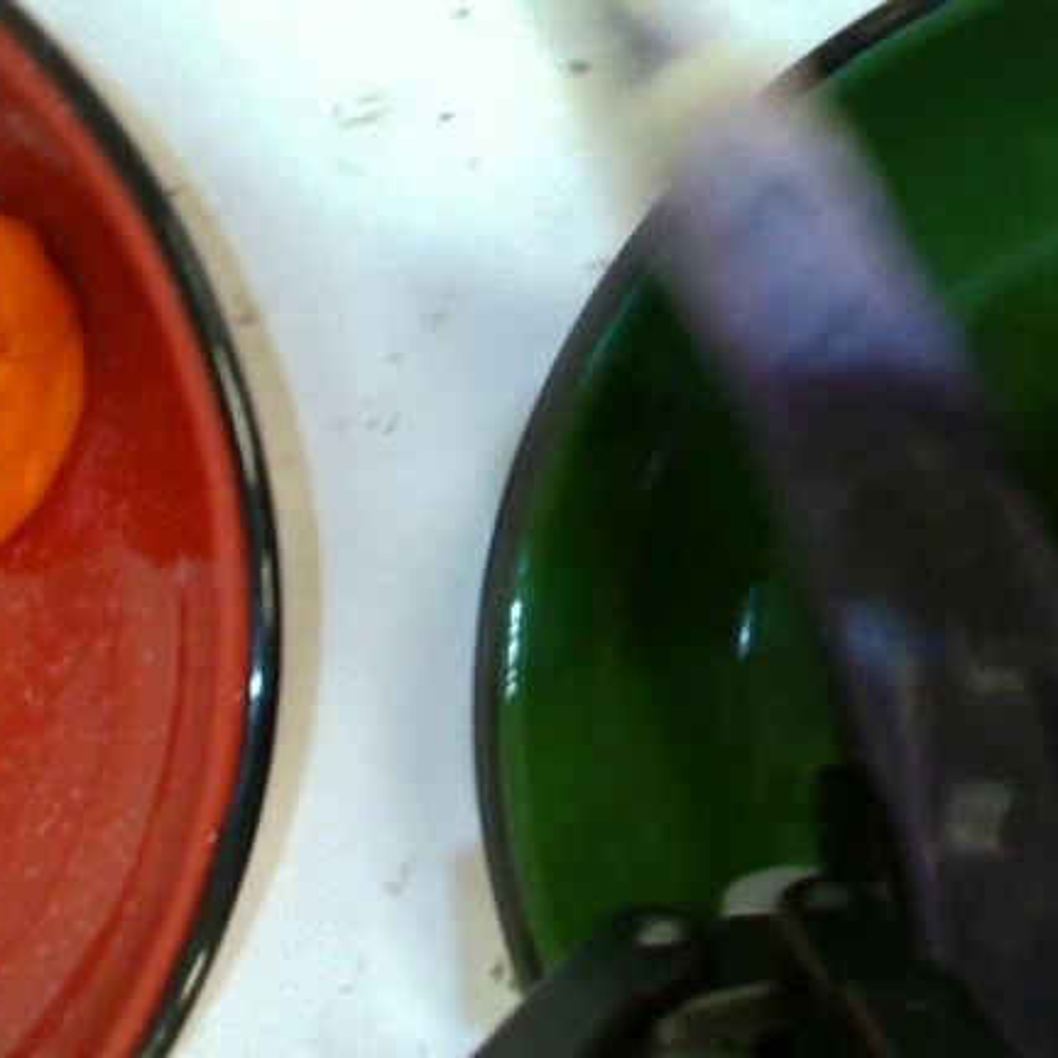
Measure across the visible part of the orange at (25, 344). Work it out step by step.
Physical size ~ 4.6 cm
Endpoints: (25, 226), (25, 517)
Apparent size = 517 - 226 = 291 px
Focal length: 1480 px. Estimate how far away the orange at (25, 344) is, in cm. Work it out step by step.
Depth = focal length * physical size / apparent size = 1480 * 4.6 / 291 = 23.4 cm
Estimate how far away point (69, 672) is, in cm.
24.3
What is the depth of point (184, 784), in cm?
23.0
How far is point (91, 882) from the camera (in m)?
0.24
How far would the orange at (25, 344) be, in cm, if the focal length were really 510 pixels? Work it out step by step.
Depth = focal length * physical size / apparent size = 510 * 4.6 / 291 = 8.1 cm
